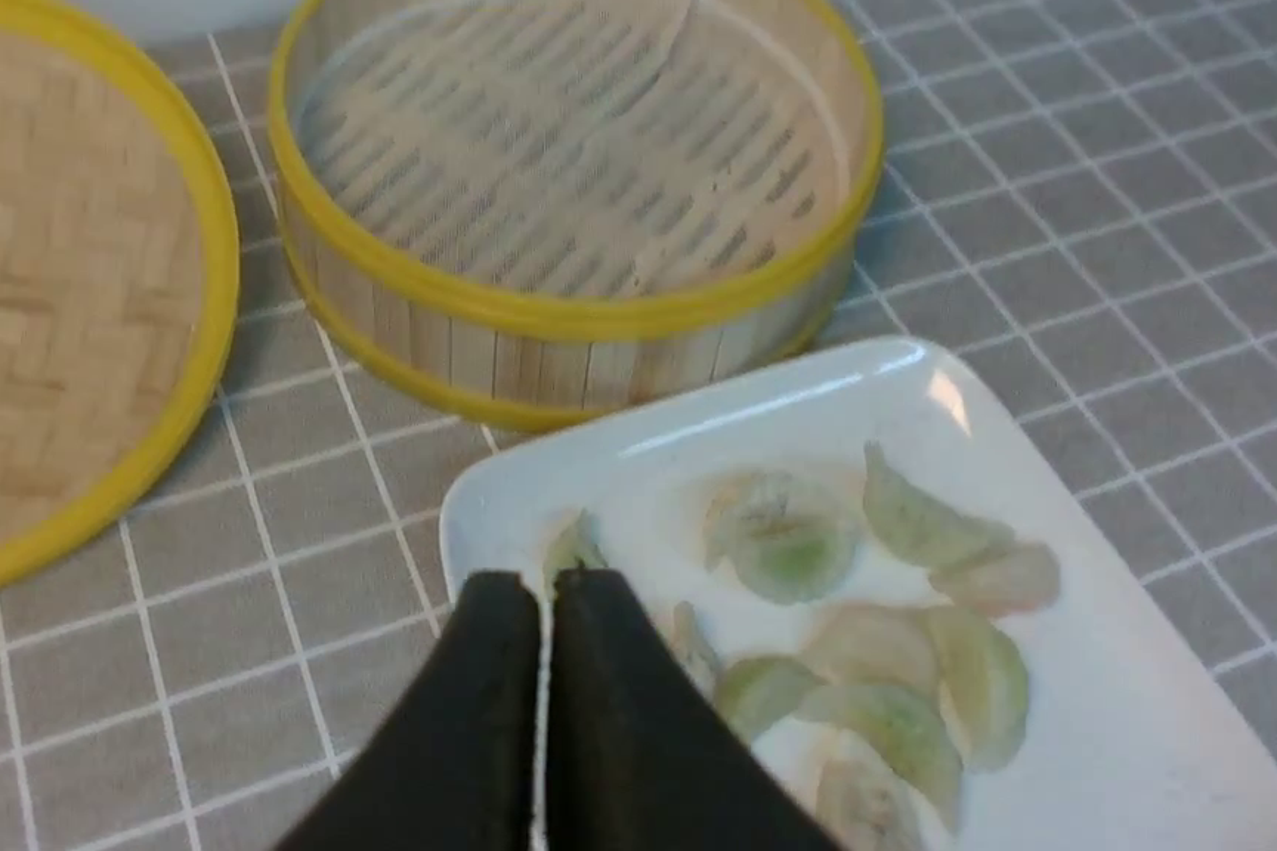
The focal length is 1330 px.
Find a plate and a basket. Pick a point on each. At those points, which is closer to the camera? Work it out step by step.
Plate: at (1141, 771), depth: about 44.5 cm
Basket: at (577, 102), depth: about 61.5 cm
Comparison: 44.5 < 61.5
Closer: plate
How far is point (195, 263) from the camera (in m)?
0.53
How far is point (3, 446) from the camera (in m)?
0.50
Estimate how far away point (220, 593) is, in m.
0.48
